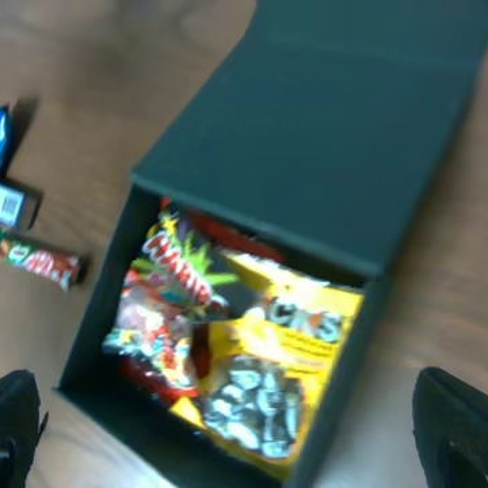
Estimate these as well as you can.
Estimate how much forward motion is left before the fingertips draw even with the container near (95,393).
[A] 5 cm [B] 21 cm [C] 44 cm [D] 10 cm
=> B
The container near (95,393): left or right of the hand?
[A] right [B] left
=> B
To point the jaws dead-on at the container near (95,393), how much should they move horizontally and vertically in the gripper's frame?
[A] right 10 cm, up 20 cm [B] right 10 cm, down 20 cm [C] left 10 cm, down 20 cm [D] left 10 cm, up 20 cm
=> C
